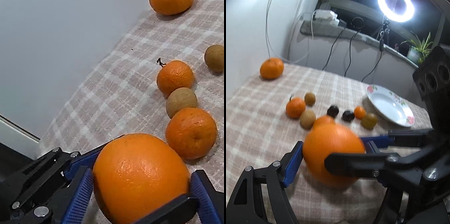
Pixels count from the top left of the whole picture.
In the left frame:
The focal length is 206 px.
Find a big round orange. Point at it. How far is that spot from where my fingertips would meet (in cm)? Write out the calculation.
Where the fingertips would meet: pixel (141, 176), depth ≈ 12.9 cm
Big round orange: pixel (140, 179), depth ≈ 10.5 cm
Ahead = object depth - fingertip depth = 10.5 - 12.9 = -2.4 cm
Right of the fingertips ≈ -0.1 cm
Down from the fingertips ≈ -0.5 cm
Distance = sqrt(ahead^2 + right^2 + down^2) = sqrt((-2.4)^2 + (-0.1)^2 + (-0.5)^2) = 2.5 cm
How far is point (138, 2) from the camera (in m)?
0.331
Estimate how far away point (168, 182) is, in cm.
10.7
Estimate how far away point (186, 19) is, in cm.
26.8
